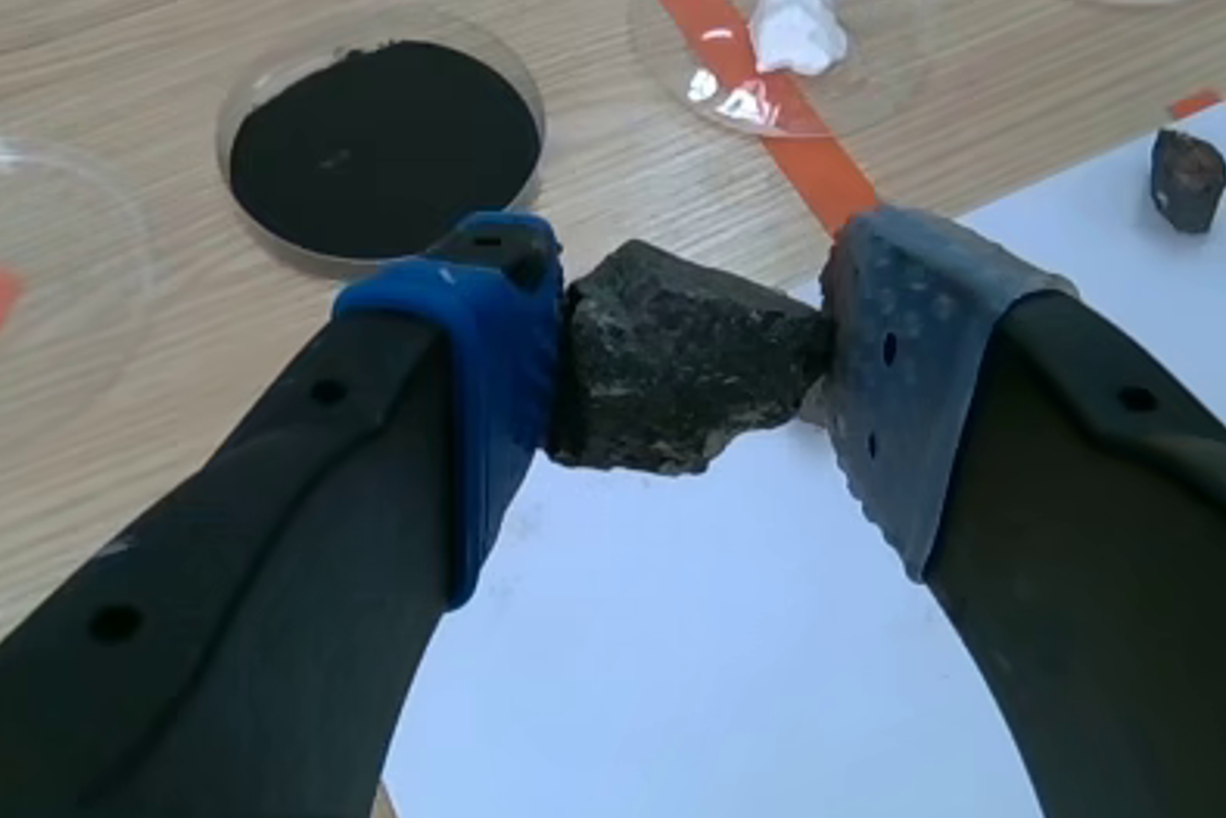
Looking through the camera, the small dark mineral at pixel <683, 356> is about 13.9cm away.
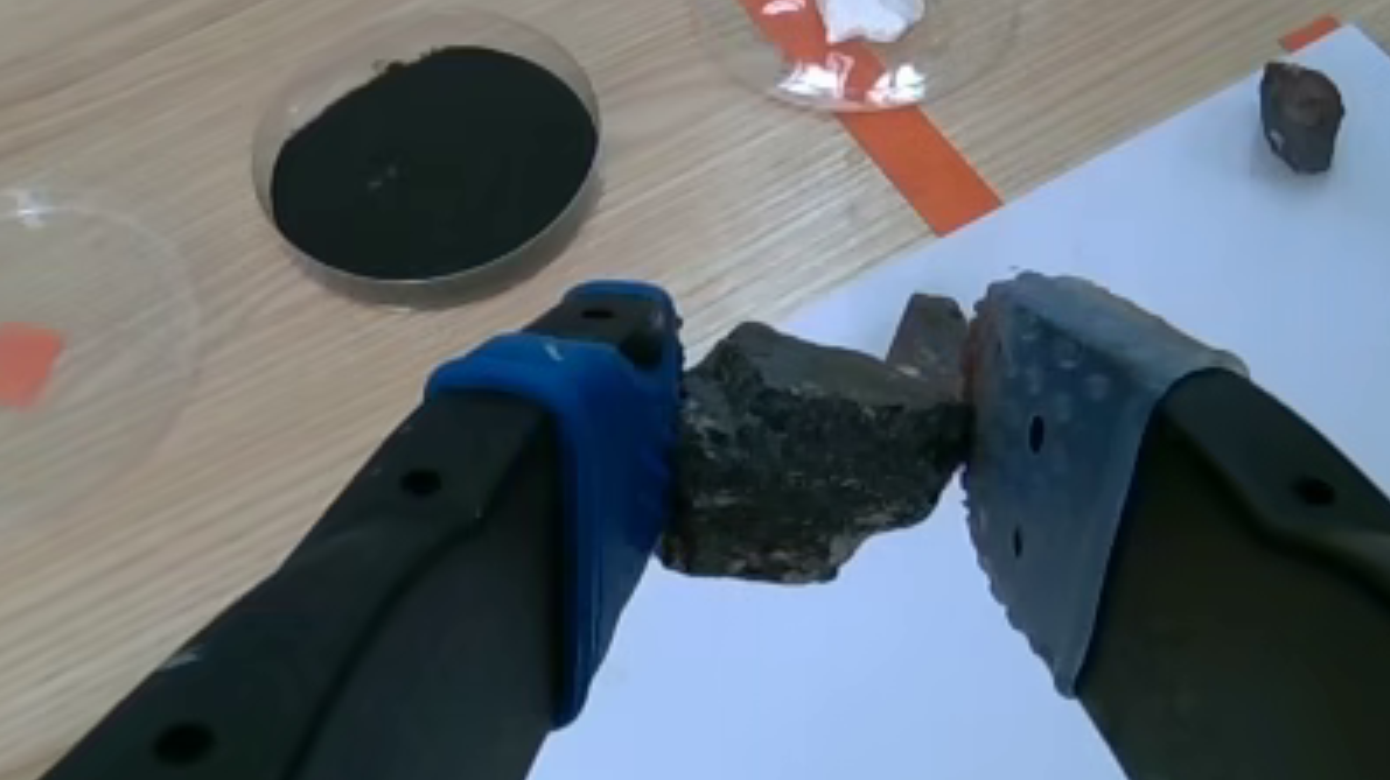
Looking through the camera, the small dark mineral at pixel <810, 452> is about 14.0cm away.
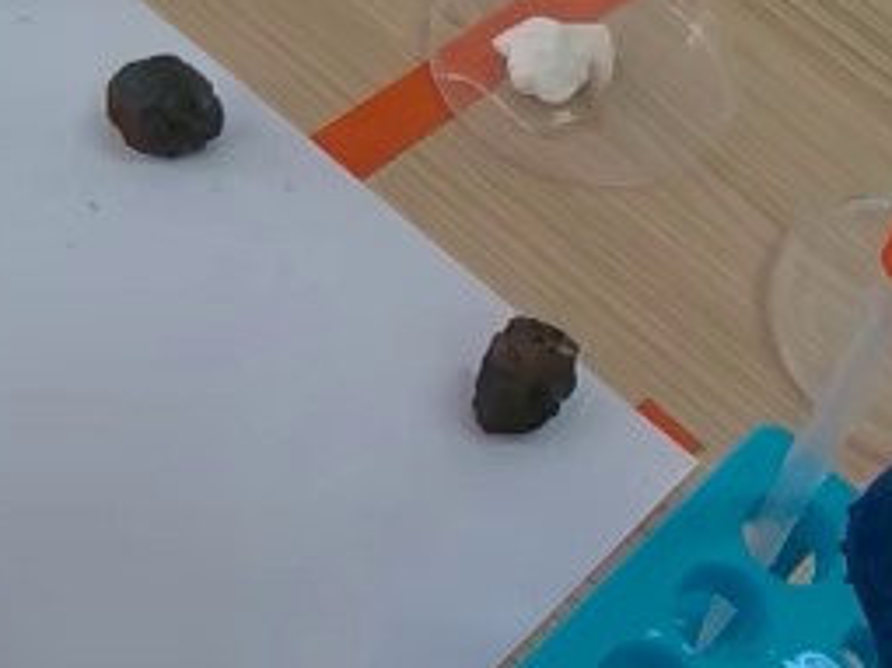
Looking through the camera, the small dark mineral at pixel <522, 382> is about 32.4cm away.
